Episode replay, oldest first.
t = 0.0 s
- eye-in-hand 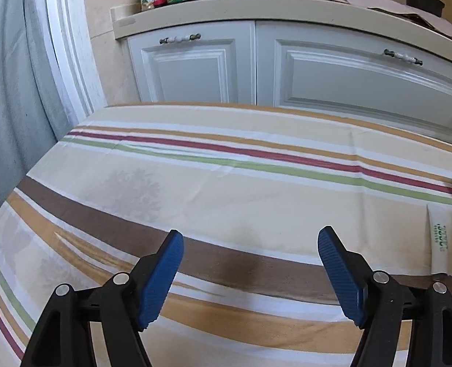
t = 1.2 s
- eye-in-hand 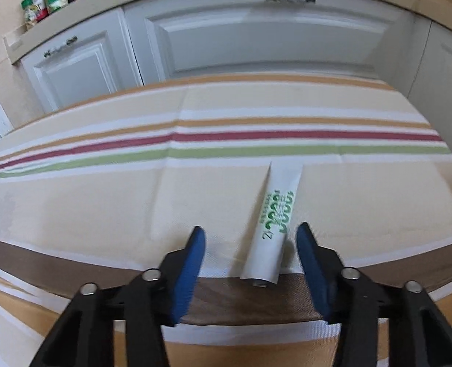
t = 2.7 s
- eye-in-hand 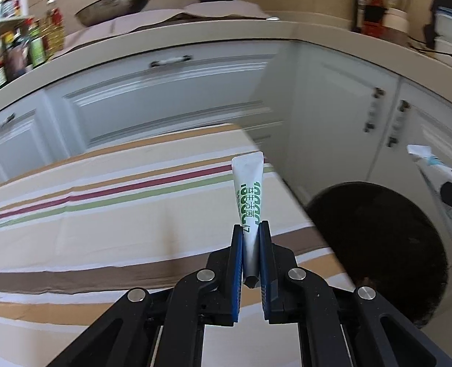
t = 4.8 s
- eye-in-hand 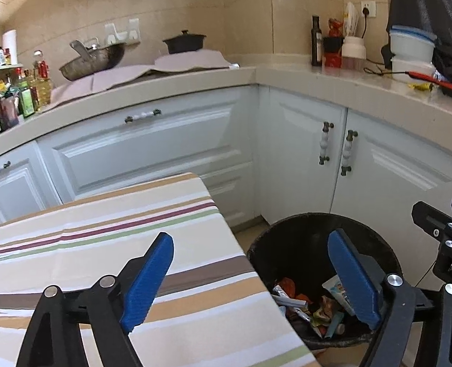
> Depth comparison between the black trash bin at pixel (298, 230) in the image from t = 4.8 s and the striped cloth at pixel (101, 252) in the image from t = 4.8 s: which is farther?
the black trash bin
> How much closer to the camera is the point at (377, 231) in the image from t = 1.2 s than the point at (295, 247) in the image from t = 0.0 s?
4.1 cm
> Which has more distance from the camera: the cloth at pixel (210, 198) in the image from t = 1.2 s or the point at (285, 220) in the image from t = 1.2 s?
the cloth at pixel (210, 198) in the image from t = 1.2 s
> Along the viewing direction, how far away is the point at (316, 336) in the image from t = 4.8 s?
34.8 cm
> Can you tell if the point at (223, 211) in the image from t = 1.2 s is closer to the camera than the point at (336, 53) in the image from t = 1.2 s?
yep
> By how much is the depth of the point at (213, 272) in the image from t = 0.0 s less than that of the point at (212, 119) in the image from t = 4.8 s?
61.1 cm
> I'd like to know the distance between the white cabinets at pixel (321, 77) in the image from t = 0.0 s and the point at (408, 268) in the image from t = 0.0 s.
52.5 cm
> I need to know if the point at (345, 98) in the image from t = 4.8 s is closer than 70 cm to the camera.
yep
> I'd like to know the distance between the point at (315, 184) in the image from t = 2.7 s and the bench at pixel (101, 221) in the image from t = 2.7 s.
73.2 cm
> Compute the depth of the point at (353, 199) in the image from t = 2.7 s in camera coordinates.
36.6 cm
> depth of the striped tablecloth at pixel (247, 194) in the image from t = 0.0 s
20.4 cm
